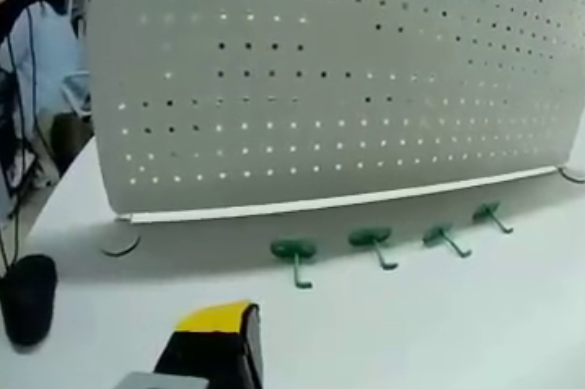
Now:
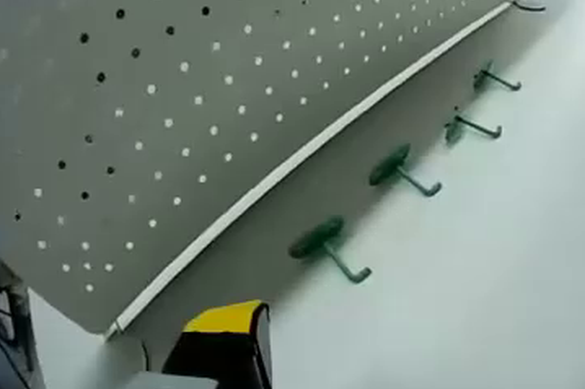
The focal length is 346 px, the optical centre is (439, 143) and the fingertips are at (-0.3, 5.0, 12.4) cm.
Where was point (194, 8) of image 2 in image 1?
[293, 69]
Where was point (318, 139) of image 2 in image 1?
[336, 200]
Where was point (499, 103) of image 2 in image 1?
[484, 236]
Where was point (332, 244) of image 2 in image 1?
[300, 260]
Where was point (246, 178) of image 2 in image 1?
[275, 194]
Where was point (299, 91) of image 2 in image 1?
[337, 159]
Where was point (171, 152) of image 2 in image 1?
[236, 145]
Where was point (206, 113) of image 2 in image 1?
[269, 136]
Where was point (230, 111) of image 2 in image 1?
[285, 145]
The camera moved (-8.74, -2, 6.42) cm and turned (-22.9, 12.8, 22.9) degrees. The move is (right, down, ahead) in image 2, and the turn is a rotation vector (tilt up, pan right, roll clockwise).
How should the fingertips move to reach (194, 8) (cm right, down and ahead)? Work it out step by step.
Same point in image 1: (293, 69)
Lens distortion: too large to triangulate
Depth by eye: about 15.8 cm
Right of the camera: about -14.8 cm
Down from the camera: about -8.2 cm
From the fingertips = (right, down, depth) - fingertips = (-14.8, -8.2, 15.8) - (-0.3, 5.0, 12.4) = (-14.5, -13.2, 3.4) cm
Is that point where the fingertips would close? no
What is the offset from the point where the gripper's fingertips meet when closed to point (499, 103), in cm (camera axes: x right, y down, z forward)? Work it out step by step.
Same point in image 1: (484, 236)
Lens distortion: small
Without the rotation = (484, 236) rotated by (22.9, -12.8, -22.9) degrees = (412, 89)
Parallax in x = 412 - 499 = -87 px
Pixels from centre = 412 - 439 = -27 px
Depth = (focal length * move right - pixels from centre * move ahead) / parallax = (346 * (-8.74) - (-27) * 6.42) / (-87) = (-3024.04 - (-173.34)) / (-87) = -2850.7 / (-87) = 32.8 cm
Right of the camera: about 5.8 cm
Down from the camera: about -3.9 cm
From the fingertips = (right, down, depth) - fingertips = (5.8, -3.9, 32.8) - (-0.3, 5.0, 12.4) = (6.1, -8.9, 20.4) cm
Is that point where the fingertips would close? no
